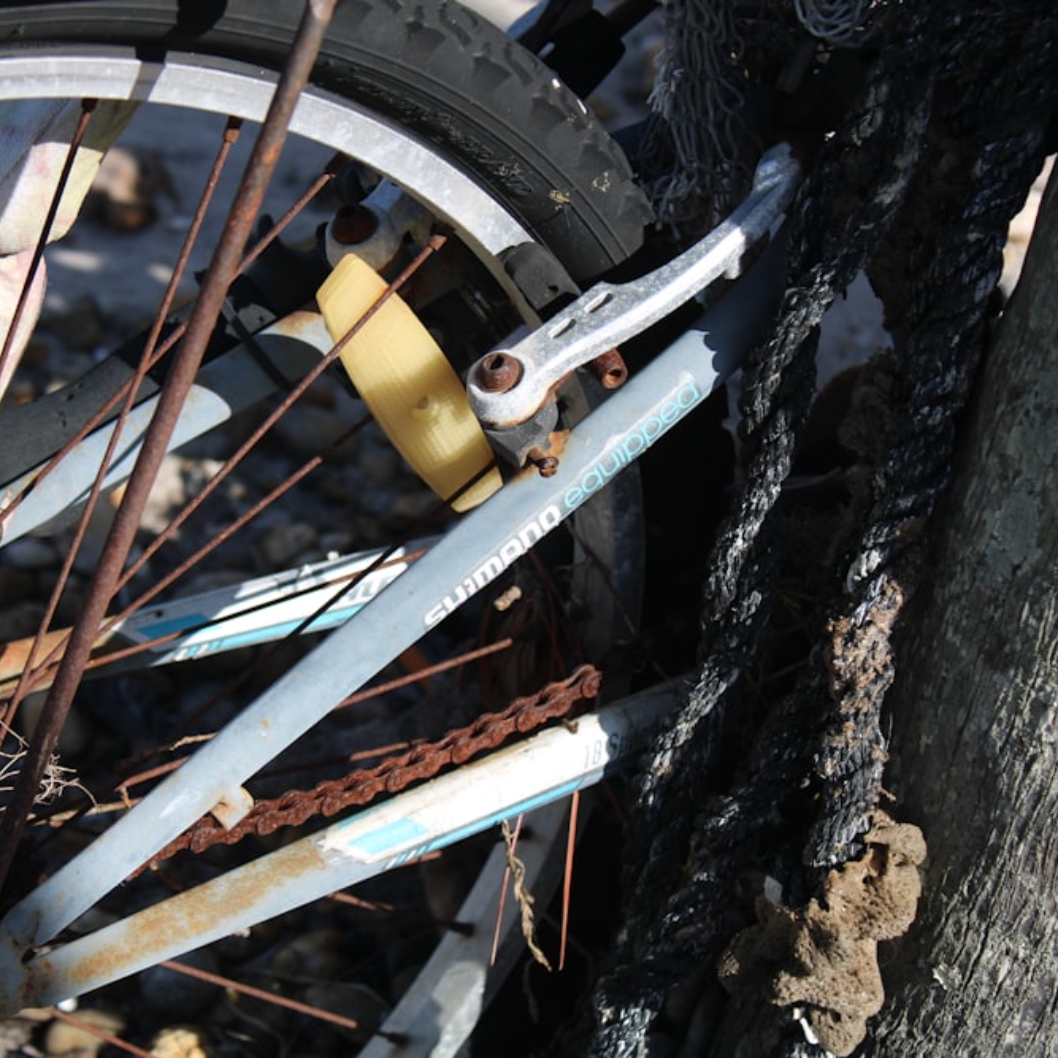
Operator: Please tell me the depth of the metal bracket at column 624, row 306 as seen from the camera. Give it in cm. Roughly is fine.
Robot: 71 centimetres
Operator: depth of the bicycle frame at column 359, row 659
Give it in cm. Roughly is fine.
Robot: 73 centimetres
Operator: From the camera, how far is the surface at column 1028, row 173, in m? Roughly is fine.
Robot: 0.67 metres
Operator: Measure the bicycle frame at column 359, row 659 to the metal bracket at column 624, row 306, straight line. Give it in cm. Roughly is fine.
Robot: 13 centimetres
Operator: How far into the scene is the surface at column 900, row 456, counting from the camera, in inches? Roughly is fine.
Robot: 28 inches
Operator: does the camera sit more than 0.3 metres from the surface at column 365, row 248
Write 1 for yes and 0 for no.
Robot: 1
